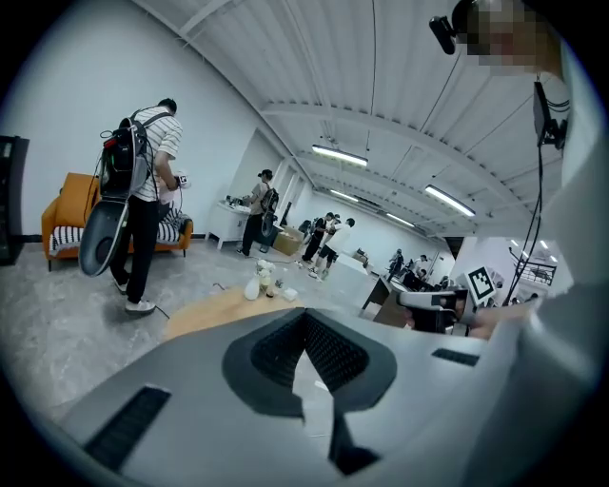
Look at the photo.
How far does pixel (412, 178) lie from the point of view of this shot? Roughly is fine. -> About 2.6 metres.
Measure the table at (224, 306) to pixel (412, 206), straight line. Roughly is fine. -> About 5.4 metres.
Pixel (423, 219) or the table at (224, 306): which one is farther away from the camera? -> Pixel (423, 219).
How far does the camera sit from pixel (351, 261)? Roughly is fine. -> About 3.6 metres.
In this picture, how far from the camera is pixel (412, 206)? Roughly is fine. -> About 4.0 metres.
